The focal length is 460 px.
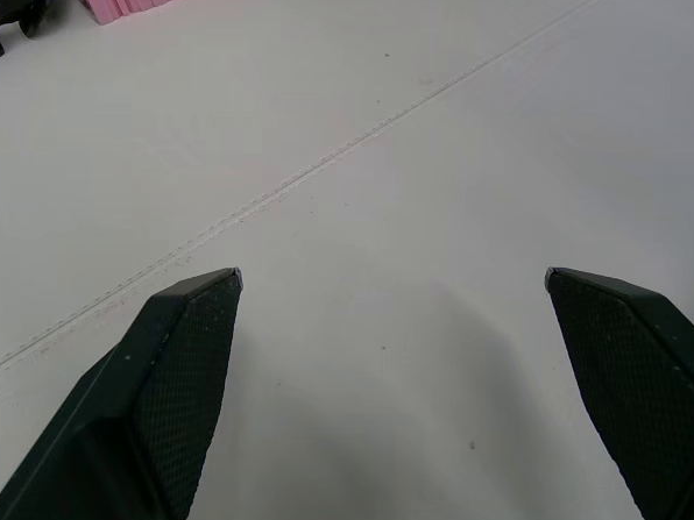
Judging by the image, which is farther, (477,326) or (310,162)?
(310,162)

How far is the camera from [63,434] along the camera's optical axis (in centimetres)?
5.6

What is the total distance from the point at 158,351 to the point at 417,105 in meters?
0.167

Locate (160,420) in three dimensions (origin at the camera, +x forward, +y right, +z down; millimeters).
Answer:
(64, -26, 22)

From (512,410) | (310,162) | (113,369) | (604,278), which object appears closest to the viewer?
(113,369)

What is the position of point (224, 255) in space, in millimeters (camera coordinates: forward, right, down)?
(155, -41, -2)

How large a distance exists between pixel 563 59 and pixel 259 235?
0.549 ft

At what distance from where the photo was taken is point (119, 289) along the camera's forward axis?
149 mm

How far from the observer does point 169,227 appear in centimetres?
16.3

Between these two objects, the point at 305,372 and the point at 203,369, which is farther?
the point at 305,372

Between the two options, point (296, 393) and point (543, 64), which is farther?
point (543, 64)

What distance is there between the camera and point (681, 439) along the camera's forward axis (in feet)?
0.201

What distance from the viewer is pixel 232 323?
0.097m

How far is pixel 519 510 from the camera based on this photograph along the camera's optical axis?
10.6 centimetres

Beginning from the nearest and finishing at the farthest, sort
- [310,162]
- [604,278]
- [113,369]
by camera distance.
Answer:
[113,369] → [604,278] → [310,162]

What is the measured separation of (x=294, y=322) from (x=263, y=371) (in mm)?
17

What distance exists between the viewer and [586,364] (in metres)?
0.085

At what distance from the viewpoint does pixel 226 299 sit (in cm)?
9.2

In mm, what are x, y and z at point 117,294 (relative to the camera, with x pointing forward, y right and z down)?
(147, -74, 11)

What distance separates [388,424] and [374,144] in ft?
0.358

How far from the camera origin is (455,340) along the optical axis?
0.431 ft

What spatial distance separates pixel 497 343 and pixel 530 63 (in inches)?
5.88
